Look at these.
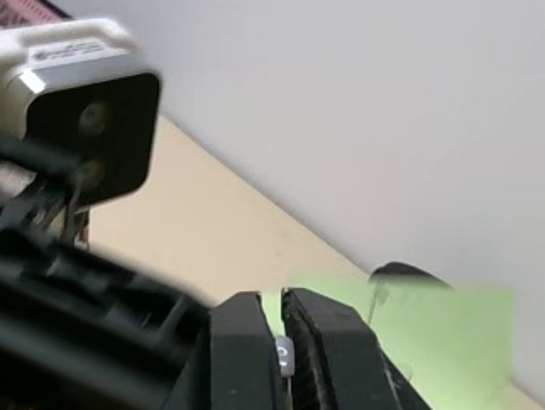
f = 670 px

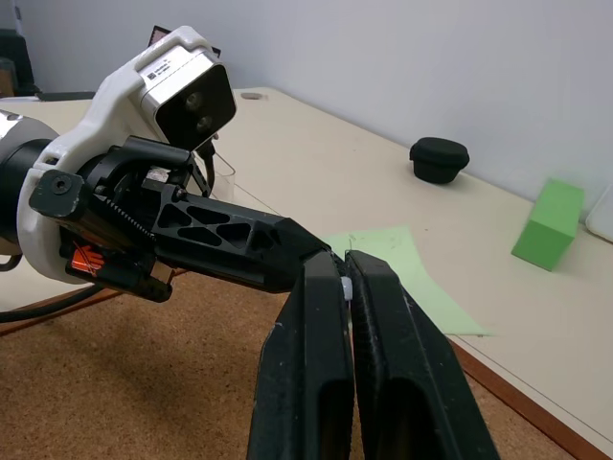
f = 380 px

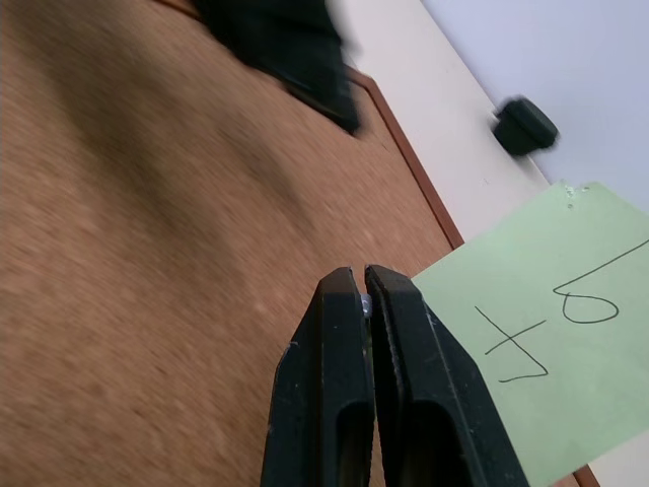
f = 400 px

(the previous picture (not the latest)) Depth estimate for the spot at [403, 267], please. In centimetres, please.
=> ~39 cm
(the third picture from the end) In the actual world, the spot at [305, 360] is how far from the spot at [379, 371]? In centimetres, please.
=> ~1 cm
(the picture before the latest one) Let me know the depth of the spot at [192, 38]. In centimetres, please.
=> ~16 cm
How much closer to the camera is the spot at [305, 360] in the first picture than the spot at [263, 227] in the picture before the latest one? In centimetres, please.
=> 5 cm
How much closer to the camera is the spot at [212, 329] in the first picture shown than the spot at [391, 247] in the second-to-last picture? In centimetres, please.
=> 34 cm
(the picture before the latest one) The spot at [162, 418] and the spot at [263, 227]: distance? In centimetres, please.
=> ~14 cm
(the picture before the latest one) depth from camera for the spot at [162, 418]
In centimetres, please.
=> ~21 cm
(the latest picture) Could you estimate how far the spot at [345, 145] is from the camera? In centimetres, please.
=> ~25 cm
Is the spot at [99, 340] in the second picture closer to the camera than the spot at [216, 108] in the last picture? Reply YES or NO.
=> NO
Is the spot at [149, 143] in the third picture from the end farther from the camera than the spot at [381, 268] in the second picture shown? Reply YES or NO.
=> YES
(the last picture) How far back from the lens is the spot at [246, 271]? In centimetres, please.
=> ~15 cm
